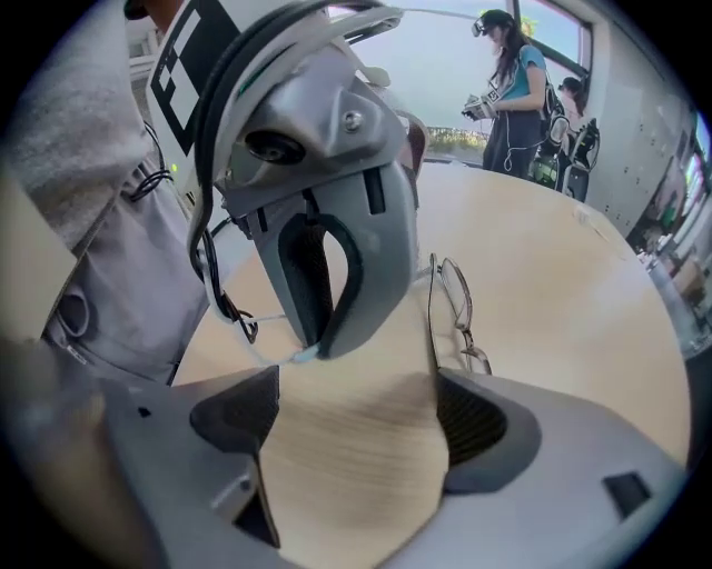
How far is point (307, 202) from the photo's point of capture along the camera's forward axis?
91 millimetres

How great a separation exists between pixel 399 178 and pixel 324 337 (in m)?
0.117

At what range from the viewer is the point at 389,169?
7.0 centimetres

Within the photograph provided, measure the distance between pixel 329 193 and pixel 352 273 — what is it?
47 millimetres

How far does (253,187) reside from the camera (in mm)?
87

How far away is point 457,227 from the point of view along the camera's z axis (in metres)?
0.209

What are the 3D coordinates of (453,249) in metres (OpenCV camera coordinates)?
(0.120, -0.046, 0.187)

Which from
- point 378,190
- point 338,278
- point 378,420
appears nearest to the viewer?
point 378,190

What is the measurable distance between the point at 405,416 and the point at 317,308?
10.6 cm

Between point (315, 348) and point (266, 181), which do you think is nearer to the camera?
point (266, 181)

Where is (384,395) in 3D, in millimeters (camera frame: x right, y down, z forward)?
(23, 85, 118)

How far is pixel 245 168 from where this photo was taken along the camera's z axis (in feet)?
0.264

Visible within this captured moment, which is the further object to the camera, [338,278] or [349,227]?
[338,278]

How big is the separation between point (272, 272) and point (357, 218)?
73 mm

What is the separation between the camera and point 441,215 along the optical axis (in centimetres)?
23.0

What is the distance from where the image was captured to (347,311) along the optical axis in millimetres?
108

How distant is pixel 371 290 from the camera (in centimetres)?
9.9
